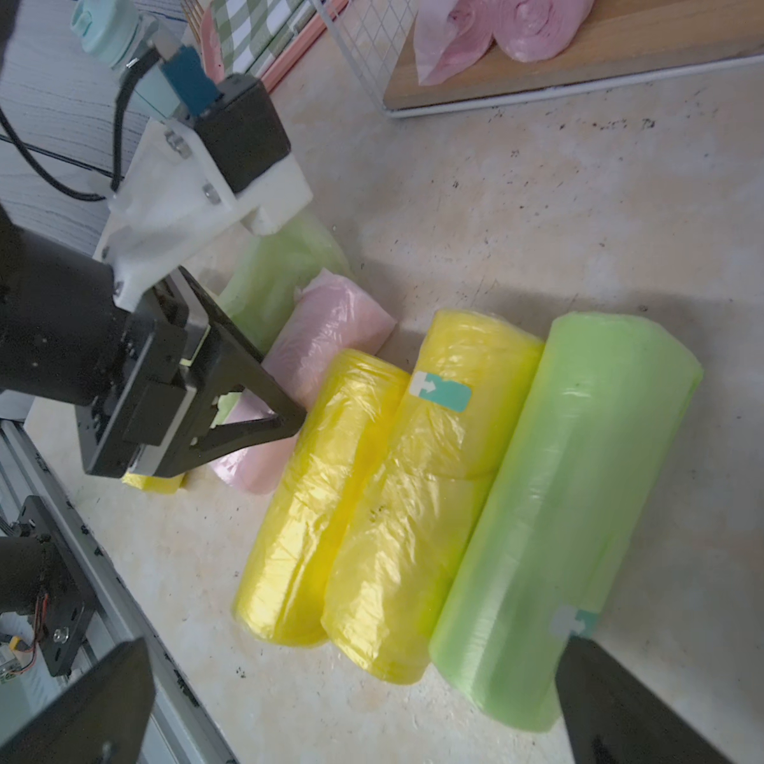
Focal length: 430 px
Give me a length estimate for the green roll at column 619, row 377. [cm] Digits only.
12.3
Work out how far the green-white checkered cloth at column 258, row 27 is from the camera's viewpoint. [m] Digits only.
0.400
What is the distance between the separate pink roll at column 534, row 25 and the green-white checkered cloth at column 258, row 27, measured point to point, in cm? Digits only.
31.2
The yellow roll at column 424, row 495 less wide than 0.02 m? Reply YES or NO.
NO
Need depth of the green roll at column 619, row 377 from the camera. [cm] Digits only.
13.2
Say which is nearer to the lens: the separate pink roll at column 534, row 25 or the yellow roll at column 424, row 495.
yellow roll
